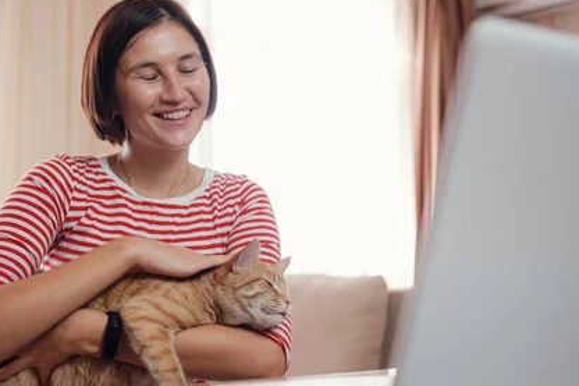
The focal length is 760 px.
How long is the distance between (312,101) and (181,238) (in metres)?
2.09

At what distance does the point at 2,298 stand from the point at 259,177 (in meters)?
2.05

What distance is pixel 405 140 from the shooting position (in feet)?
12.3

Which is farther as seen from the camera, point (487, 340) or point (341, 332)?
point (341, 332)

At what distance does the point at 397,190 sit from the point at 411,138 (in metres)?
0.28

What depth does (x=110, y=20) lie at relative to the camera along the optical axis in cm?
134

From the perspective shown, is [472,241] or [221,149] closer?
[472,241]

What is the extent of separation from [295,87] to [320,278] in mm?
1252

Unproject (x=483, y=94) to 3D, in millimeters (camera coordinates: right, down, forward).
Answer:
(95, -48, 370)

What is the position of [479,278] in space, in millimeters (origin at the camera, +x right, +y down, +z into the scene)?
(101, 45, 399)

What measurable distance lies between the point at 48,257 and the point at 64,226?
0.07 meters

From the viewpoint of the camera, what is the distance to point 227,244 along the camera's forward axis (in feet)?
4.44

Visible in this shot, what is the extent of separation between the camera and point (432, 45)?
12.7ft

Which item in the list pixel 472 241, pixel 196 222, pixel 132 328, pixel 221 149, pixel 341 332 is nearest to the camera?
pixel 472 241

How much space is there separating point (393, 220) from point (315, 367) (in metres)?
1.68

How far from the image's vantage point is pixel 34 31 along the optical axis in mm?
2480

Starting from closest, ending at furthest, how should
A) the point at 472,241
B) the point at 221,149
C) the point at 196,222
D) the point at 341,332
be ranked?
the point at 472,241 < the point at 196,222 < the point at 341,332 < the point at 221,149

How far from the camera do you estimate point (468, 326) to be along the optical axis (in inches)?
15.8

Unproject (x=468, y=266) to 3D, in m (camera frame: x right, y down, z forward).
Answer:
(0.09, 0.04, 0.39)

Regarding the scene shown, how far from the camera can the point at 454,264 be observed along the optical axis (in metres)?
0.39

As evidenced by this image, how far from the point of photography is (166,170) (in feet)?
4.46

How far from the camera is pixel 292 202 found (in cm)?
317

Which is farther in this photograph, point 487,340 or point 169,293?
point 169,293
